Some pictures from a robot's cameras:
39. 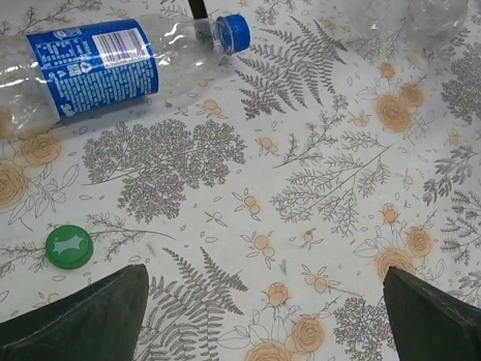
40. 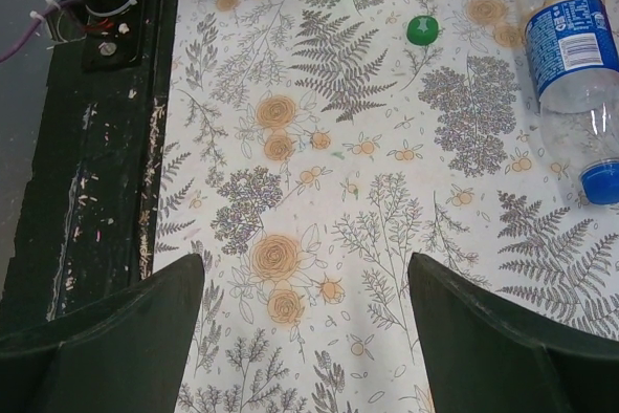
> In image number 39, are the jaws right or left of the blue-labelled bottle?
right
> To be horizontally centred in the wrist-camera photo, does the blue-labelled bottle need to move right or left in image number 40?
left
